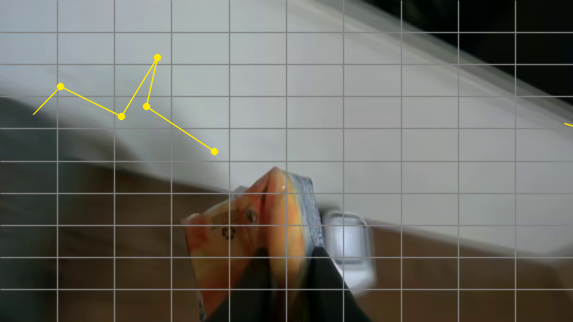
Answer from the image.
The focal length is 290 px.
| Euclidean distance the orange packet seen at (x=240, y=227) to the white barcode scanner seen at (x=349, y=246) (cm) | 44.2 |
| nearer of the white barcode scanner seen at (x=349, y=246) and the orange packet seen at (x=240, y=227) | orange packet |
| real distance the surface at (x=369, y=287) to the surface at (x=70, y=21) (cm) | 61.4 |
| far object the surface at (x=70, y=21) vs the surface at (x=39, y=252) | surface at (x=39, y=252) |
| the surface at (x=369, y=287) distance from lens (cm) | 56.3 |
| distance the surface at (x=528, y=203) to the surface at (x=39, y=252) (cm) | 89.6 |
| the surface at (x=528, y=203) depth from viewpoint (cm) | 63.5 |
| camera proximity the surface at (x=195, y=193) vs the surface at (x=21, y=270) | surface at (x=21, y=270) |
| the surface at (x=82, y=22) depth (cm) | 31.7 |
